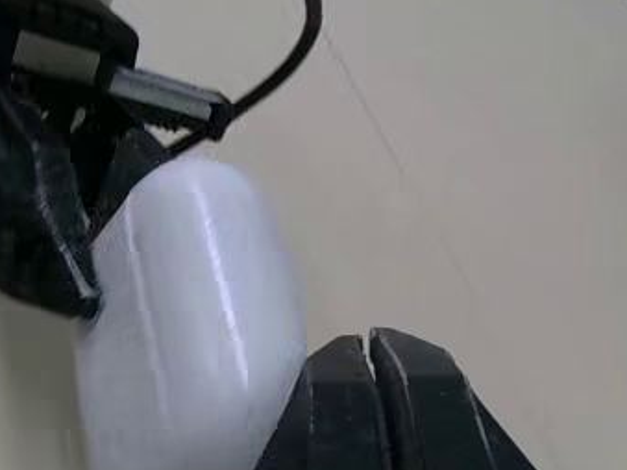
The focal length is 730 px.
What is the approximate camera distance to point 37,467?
9.70 inches

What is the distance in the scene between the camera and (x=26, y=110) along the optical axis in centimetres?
14.5

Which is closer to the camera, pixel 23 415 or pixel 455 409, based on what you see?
pixel 455 409

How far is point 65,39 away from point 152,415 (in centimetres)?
11.1

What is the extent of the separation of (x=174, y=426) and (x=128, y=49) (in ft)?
0.387

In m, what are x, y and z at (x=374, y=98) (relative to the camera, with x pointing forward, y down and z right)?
(0.483, -0.089, 0.040)

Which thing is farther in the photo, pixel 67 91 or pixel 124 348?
pixel 67 91

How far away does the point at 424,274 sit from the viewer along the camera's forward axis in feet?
1.213

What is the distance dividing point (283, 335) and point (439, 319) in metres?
0.264

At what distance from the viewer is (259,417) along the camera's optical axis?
85 mm

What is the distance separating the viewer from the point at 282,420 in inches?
2.87

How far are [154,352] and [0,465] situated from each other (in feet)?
0.603

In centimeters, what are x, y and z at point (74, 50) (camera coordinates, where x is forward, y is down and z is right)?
(17.3, -4.3, -5.6)

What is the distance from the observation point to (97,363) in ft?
0.343

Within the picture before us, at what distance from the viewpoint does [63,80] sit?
0.175 m

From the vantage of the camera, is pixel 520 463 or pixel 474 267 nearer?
pixel 520 463

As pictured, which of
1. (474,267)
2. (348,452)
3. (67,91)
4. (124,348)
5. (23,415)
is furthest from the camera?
(474,267)

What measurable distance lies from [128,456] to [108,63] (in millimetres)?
114

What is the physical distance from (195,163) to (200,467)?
0.047 m

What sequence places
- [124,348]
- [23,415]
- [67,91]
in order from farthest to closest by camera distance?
[23,415] > [67,91] > [124,348]

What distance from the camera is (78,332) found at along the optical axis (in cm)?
11.4

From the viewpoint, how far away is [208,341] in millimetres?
91

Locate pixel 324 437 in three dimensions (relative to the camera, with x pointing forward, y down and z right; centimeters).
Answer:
(6.8, 1.9, 0.1)
